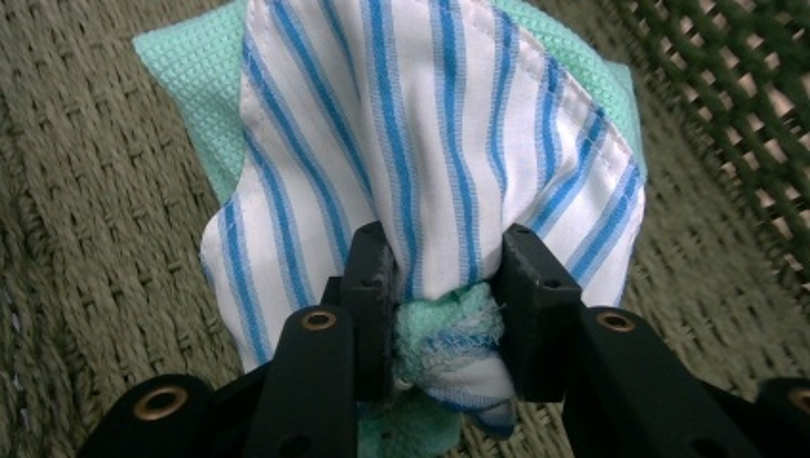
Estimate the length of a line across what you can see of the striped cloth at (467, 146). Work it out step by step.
Real size ~ 9.5 cm
Opposite edges: (238, 187), (608, 121)
Size in pixels = sqrt((608 - 238)**2 + (187 - 121)**2) = 376 px
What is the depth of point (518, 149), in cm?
9.6
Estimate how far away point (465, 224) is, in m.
0.087
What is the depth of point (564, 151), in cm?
9.8
